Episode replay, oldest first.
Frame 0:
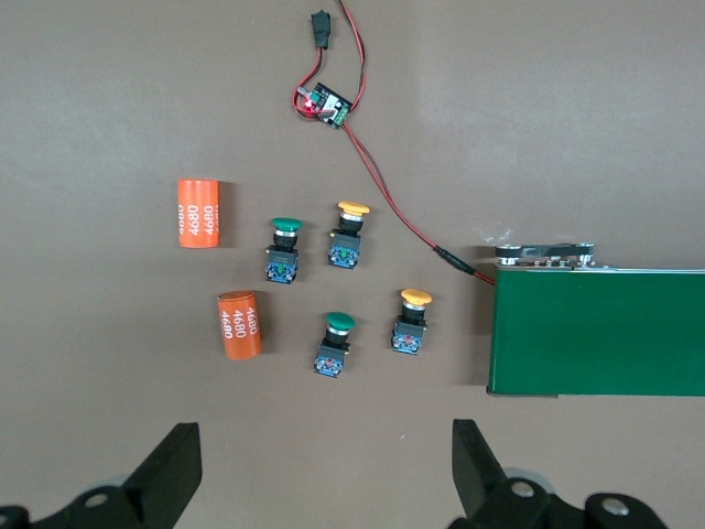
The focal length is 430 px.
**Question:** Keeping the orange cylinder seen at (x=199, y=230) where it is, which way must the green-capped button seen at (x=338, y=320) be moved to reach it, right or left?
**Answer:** left

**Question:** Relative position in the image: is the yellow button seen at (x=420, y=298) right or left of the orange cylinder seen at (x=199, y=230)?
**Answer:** right

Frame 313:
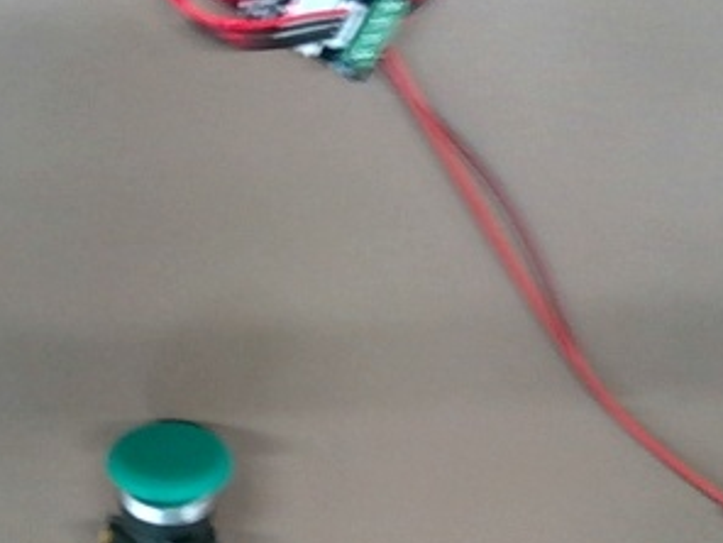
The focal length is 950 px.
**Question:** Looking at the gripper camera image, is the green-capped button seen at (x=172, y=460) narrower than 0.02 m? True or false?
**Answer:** false

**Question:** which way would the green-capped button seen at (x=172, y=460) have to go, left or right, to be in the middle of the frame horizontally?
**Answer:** right

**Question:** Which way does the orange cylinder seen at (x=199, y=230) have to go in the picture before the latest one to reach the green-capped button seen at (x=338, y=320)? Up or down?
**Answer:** down

